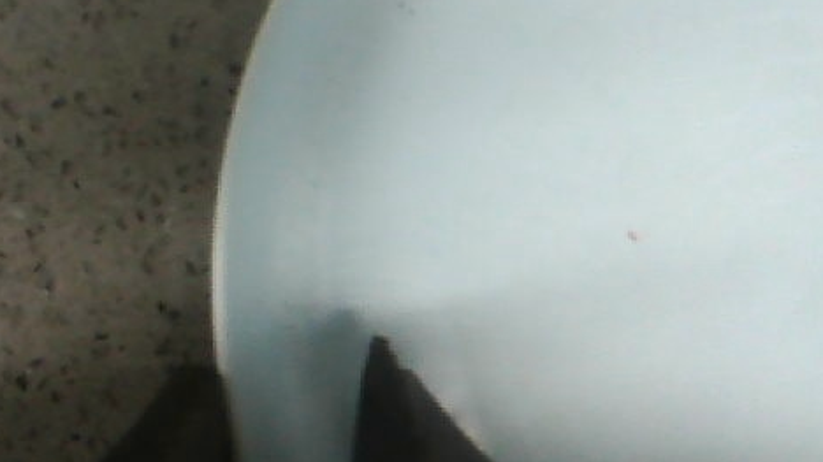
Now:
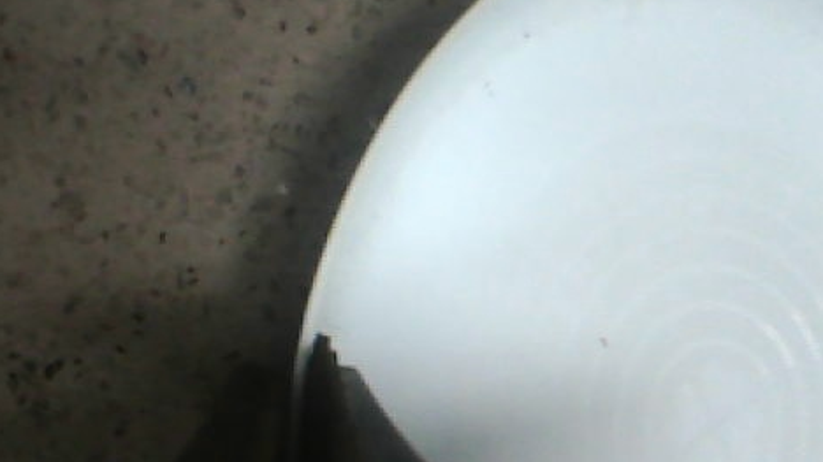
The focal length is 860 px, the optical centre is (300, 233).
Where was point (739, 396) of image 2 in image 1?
out of view
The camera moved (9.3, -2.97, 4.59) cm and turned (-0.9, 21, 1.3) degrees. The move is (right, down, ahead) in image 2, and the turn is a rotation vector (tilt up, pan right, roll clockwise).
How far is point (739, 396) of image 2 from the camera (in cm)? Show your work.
Same point in image 1: out of view, so can't triangulate
Estimated depth ≈ 17.1 cm
